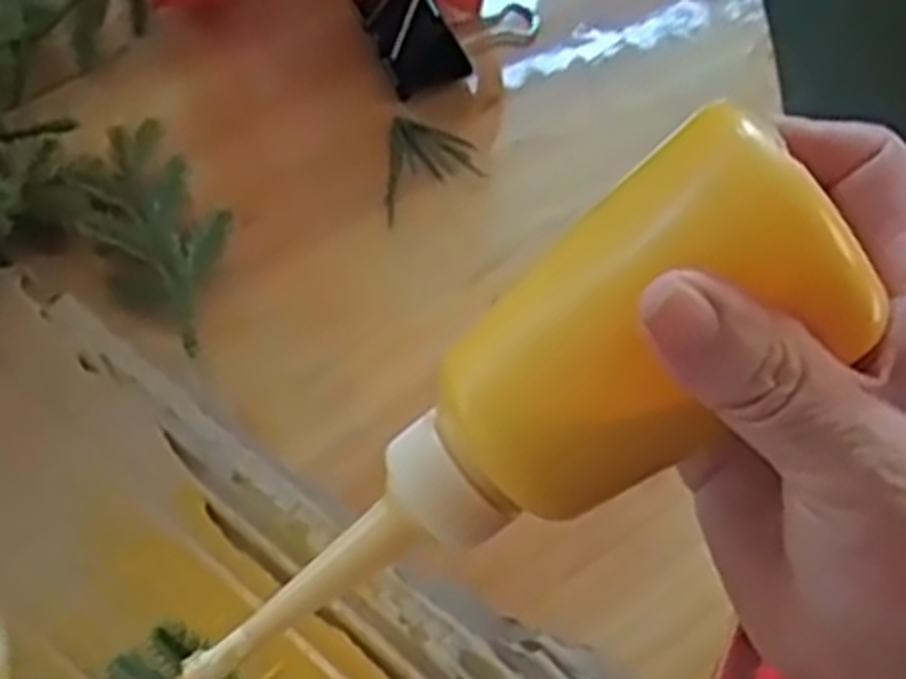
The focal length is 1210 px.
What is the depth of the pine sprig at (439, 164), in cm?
41.0
